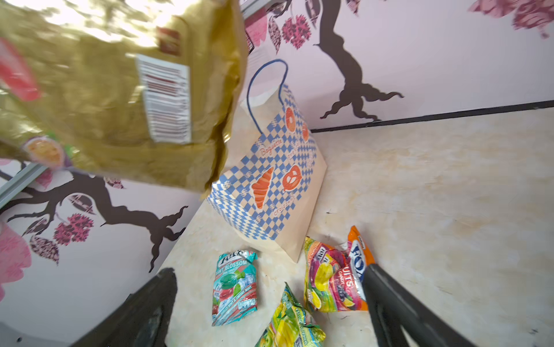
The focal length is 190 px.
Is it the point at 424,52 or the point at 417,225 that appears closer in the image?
the point at 417,225

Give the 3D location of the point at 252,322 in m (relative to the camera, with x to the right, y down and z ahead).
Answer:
(-0.035, 0.315, 0.415)

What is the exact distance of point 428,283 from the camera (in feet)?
1.03

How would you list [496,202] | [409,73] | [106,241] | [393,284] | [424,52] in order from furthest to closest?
[106,241], [409,73], [424,52], [496,202], [393,284]

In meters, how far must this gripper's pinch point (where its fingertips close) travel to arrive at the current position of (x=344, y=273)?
0.30

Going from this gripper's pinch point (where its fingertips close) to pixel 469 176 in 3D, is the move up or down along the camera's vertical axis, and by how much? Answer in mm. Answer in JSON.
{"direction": "up", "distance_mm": 28}

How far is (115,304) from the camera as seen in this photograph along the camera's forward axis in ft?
2.14

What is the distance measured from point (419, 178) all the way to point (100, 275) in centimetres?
94.1

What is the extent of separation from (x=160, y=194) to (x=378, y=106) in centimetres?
81.9

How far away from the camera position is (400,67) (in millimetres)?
501

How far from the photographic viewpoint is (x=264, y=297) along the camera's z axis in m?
0.43

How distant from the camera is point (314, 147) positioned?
1.600 ft

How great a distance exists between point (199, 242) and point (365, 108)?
68.3 centimetres

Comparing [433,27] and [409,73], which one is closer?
[433,27]

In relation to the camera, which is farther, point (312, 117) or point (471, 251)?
point (312, 117)

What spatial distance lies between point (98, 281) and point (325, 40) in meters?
0.97

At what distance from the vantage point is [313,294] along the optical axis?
356 millimetres

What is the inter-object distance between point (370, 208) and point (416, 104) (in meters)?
0.32

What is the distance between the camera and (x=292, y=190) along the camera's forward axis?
40.3 centimetres

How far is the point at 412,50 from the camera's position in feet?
1.53

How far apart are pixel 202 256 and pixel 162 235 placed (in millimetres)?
253

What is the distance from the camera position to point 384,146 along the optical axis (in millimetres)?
524

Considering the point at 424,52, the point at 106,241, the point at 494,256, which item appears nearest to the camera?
the point at 494,256

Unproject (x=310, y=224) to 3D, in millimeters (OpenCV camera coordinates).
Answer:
(104, 141, 488)

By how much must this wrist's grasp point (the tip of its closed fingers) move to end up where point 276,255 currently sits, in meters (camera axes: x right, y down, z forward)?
(0.020, 0.161, 0.388)

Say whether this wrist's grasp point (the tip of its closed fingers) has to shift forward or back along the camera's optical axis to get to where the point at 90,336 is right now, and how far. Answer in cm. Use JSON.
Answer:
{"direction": "back", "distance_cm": 3.6}

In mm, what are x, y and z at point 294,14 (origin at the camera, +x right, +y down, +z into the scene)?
(69, -374, 520)
